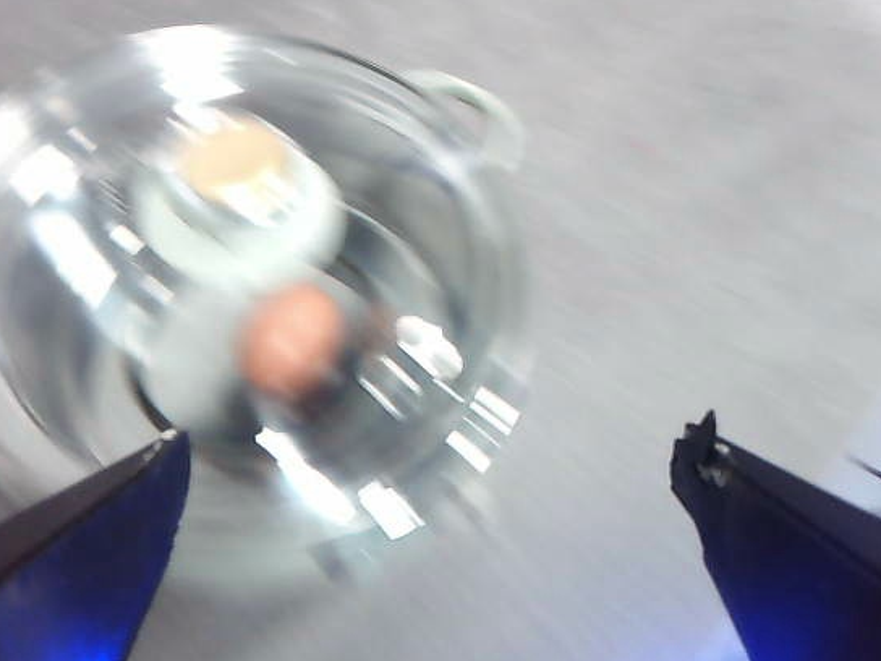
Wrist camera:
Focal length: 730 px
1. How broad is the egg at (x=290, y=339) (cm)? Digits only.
4.2
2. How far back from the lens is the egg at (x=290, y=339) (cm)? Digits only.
30.6
